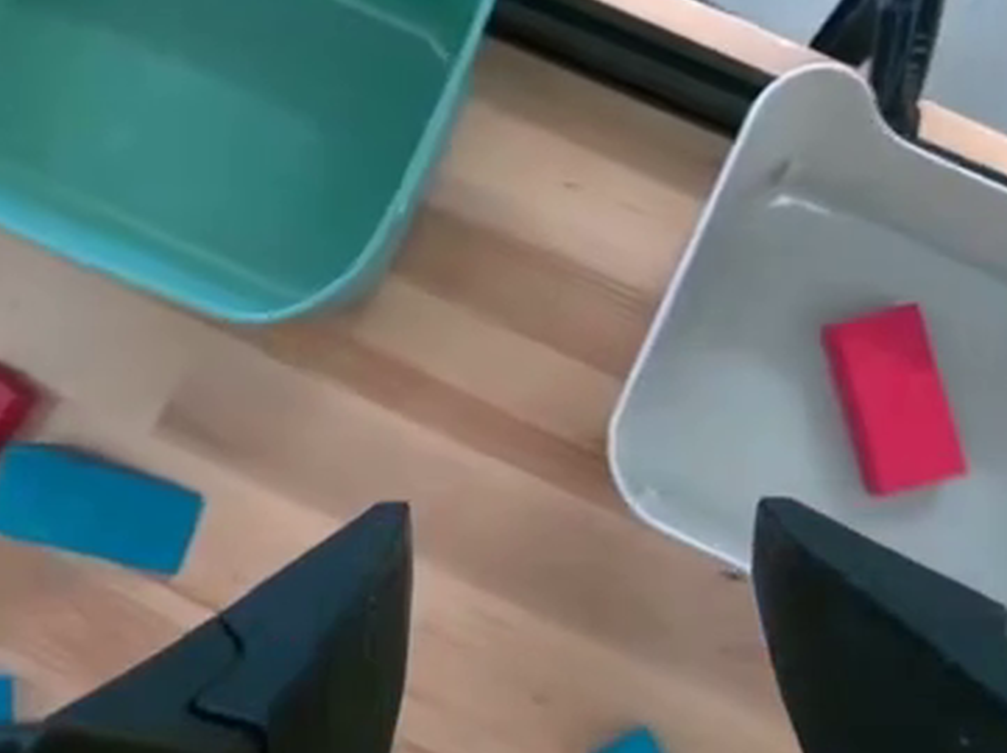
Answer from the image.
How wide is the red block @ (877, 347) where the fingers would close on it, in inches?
around 1.3 in
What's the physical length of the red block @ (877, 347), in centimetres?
around 6.0 cm
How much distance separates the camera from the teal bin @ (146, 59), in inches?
around 13.3 in
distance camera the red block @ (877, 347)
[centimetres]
around 31.0 cm
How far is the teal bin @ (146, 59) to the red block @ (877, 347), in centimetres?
around 28.4 cm
